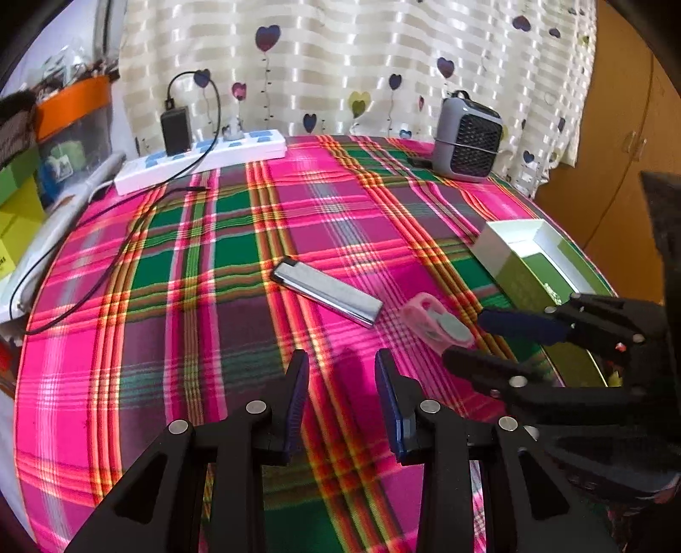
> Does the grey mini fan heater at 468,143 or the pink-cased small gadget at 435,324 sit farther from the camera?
The grey mini fan heater
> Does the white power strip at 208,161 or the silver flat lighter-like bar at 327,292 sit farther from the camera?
The white power strip
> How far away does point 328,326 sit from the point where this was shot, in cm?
Approx. 16.4 centimeters
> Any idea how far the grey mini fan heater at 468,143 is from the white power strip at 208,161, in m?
Approx. 0.367 meters
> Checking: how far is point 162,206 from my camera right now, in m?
Approx. 0.234 meters
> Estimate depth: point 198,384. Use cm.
Approx. 12.7 centimeters
